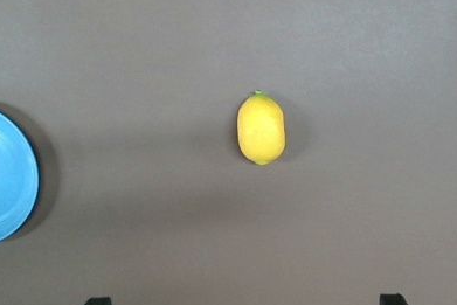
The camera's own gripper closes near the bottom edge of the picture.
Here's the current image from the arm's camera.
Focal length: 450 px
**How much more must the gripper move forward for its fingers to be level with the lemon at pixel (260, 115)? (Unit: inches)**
Approx. 15.5 in.

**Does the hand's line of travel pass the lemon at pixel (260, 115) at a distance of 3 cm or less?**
No.

